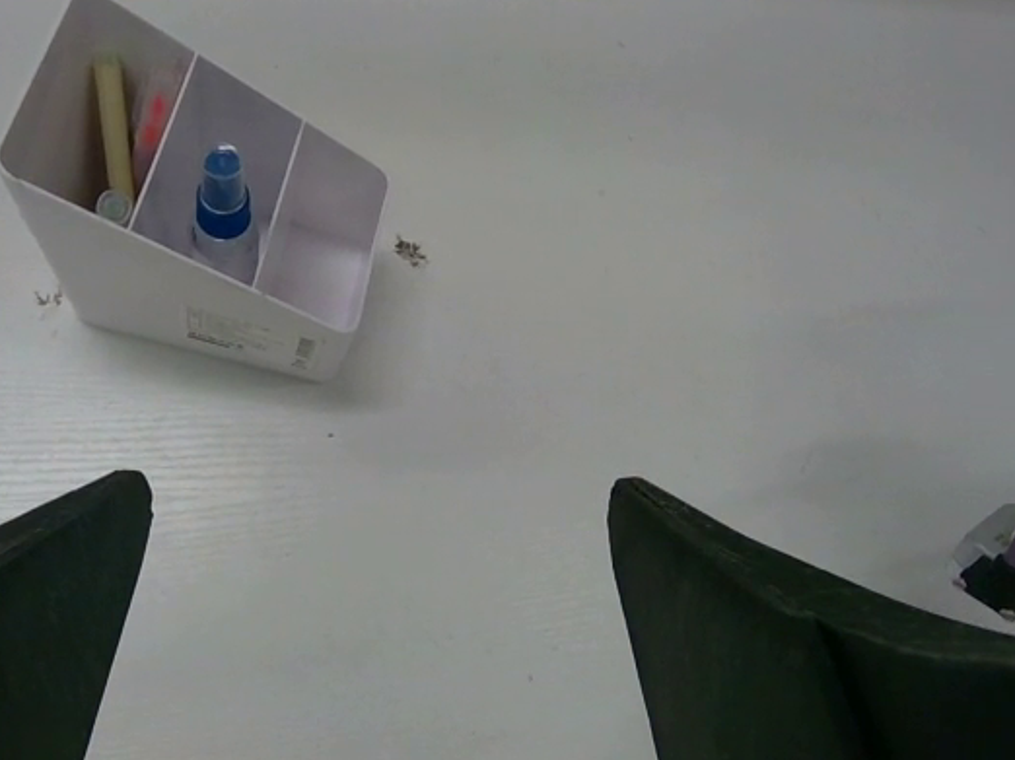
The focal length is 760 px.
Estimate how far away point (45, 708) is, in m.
0.108
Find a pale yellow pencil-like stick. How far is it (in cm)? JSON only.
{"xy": [109, 88], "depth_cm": 33.2}
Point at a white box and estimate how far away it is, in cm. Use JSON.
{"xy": [135, 282], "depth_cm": 33.5}
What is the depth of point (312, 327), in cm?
34.6
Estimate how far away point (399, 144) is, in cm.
47.0
